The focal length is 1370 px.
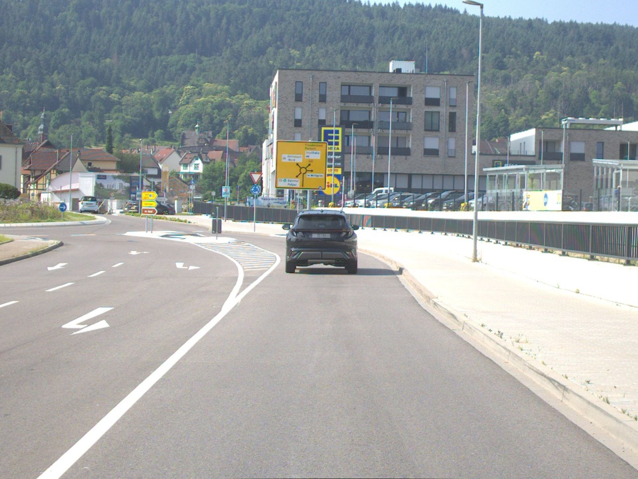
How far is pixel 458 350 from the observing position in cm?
1580

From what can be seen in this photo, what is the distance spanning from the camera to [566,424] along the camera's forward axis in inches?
405

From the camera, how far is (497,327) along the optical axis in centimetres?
1749

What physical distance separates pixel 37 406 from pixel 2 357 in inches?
149

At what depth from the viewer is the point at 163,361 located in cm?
1441

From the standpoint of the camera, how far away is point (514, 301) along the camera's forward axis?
22.9 metres

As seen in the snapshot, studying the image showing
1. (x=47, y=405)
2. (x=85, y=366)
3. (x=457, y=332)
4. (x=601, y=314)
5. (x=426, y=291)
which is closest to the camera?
(x=47, y=405)

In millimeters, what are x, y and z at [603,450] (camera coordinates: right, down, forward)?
(1899, 1396, 9115)

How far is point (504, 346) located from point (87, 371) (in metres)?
4.87

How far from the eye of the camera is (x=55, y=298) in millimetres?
24666

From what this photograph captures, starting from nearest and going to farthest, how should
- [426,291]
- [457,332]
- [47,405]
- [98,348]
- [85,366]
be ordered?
[47,405] → [85,366] → [98,348] → [457,332] → [426,291]

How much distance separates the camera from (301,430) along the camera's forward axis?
982 centimetres

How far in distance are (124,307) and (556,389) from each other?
11631 mm

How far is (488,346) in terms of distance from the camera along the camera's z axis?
53.6 feet

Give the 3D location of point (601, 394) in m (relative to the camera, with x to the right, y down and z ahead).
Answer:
(2.28, 1.25, 11.02)

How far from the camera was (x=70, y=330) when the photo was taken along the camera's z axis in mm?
18070

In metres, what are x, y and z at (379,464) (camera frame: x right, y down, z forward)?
(0.37, 1.39, 8.52)

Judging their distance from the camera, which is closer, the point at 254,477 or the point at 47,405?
the point at 254,477

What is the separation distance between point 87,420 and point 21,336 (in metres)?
7.26

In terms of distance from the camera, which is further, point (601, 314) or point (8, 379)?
point (601, 314)

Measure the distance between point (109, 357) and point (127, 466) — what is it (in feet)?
21.7

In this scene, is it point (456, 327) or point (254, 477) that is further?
point (456, 327)

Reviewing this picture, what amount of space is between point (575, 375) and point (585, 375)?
0.09 metres
